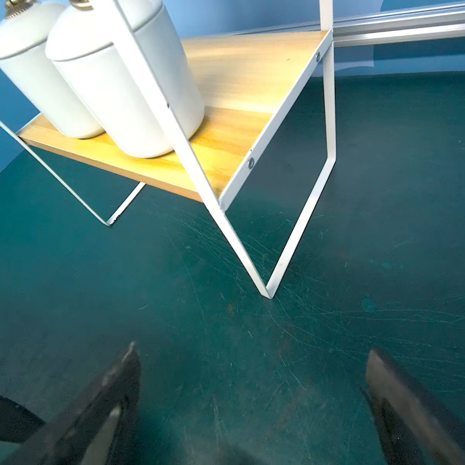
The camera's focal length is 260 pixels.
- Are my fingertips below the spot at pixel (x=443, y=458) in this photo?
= no
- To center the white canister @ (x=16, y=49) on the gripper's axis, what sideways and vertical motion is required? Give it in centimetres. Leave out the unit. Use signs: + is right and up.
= -17.0, 10.9
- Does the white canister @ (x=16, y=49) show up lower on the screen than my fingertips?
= no
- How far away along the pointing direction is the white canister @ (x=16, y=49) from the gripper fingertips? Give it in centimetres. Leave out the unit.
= 15.8
